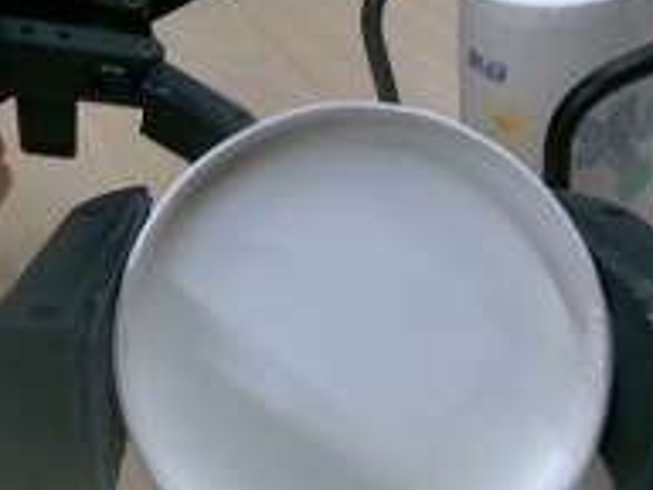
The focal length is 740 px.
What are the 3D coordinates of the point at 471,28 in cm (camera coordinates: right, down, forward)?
(3.7, -5.6, 19.1)

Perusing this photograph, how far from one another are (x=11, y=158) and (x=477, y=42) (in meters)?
0.324

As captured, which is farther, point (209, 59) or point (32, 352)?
point (209, 59)

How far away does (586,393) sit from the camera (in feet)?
0.273

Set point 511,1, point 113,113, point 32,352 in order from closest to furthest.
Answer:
1. point 32,352
2. point 511,1
3. point 113,113

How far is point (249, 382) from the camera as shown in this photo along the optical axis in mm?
82

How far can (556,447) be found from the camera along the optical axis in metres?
0.082

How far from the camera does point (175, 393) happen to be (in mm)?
81

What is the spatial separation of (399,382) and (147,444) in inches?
1.10

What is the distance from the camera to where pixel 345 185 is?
3.30 inches

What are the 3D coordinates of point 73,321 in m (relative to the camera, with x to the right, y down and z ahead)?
(-0.024, 0.007, 0.070)

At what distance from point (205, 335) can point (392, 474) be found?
25mm

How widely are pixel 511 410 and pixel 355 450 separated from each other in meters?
0.018

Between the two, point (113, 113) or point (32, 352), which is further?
point (113, 113)

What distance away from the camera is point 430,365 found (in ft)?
0.271

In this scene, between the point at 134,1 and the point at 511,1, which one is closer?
the point at 511,1

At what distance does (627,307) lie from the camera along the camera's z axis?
0.271ft

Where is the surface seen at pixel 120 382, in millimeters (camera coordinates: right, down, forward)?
(-22, 15, 79)

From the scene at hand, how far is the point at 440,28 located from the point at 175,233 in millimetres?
357

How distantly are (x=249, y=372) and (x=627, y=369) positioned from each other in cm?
4.1

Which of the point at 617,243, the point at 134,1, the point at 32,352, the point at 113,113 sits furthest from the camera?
the point at 113,113

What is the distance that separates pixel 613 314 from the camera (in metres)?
0.085

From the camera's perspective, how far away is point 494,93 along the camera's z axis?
0.194 meters
